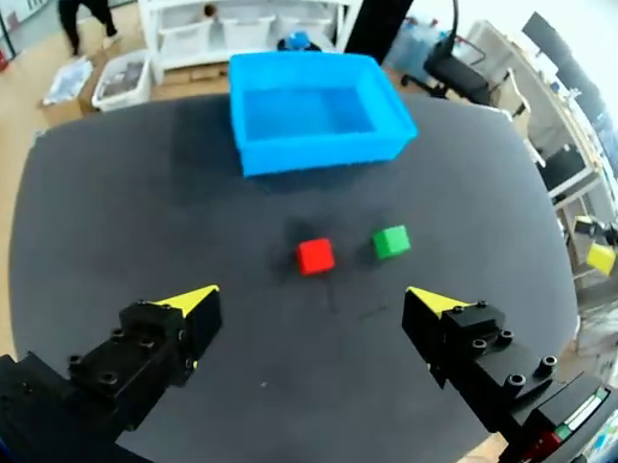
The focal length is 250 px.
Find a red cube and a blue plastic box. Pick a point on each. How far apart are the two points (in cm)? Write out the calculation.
Red cube: at (316, 252), depth ≈ 25.7 cm
Blue plastic box: at (307, 108), depth ≈ 37.5 cm
Gap across the image ≈ 19.5 cm
Depth gap = 37.5 - 25.7 = 11.8 cm
Distance = √(gap across the image² + depth gap²) = √(19.5² + 11.8²) = 22.8 cm
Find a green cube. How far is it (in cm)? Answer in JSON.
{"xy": [390, 242], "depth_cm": 28.2}
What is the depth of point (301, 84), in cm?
38.2
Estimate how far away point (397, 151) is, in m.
0.344
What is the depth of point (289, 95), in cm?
37.7
